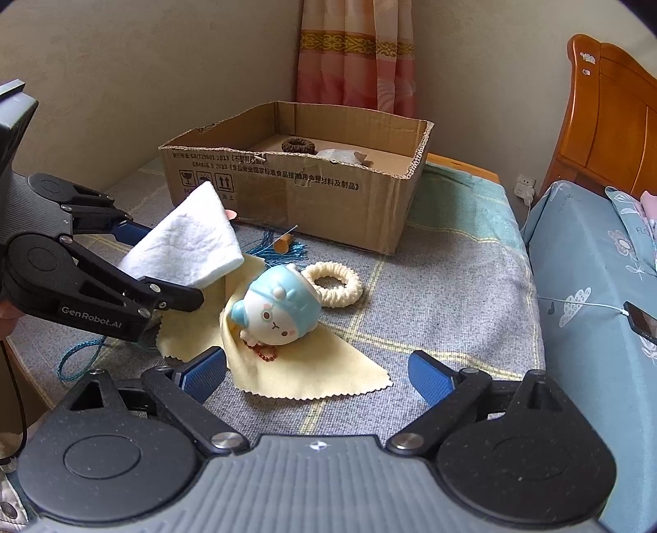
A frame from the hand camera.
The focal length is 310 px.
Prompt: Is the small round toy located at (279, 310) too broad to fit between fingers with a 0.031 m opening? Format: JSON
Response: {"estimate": true}

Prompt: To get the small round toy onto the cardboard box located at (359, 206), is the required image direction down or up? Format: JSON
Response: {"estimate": "up"}

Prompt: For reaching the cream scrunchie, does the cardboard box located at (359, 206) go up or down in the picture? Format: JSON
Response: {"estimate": "down"}

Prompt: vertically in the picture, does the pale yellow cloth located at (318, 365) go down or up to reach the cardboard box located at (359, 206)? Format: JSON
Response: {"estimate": "up"}

